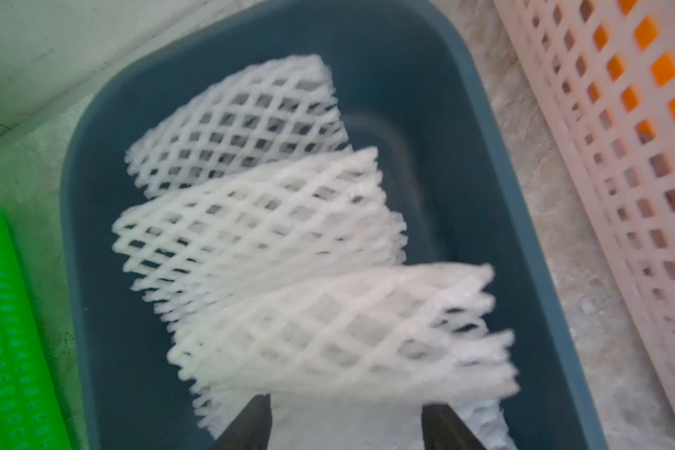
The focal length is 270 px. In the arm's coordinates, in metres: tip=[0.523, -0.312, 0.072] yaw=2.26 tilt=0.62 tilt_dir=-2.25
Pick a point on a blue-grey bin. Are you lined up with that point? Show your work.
Blue-grey bin: pixel (431, 103)
Spot straight below the gripper: (362, 361)
Gap right in the image ≈ 0.034 m
Gap up in the image ≈ 0.107 m
Image right, in the arm's axes = (cos(yaw), sin(yaw)) = (cos(2.26), sin(2.26)) = (-0.636, 0.772)
Image up, in the arm's axes = (-sin(yaw), cos(yaw)) = (-0.772, -0.636)
Move = gap right * image right + gap up * image up = 0.034 * (-0.636, 0.772) + 0.107 * (-0.772, -0.636) = (-0.104, -0.042) m
New position = tip + move = (0.523, -0.312) + (-0.104, -0.042) = (0.419, -0.354) m
Distance to move = sqrt((-0.104)^2 + (-0.042)^2) = 0.112 m
Lined up (within 0.02 m)? 0.112 >= 0.02, so no
